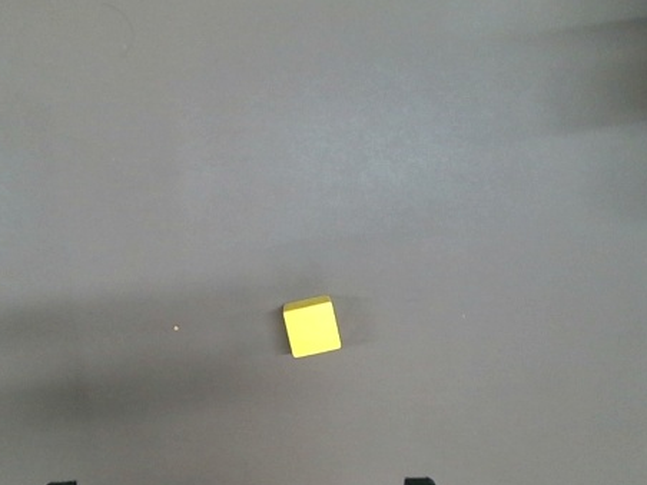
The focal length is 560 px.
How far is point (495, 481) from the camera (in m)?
0.616
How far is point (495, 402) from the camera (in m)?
0.604
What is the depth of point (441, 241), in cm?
58.2
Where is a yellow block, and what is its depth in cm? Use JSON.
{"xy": [312, 328], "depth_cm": 55.3}
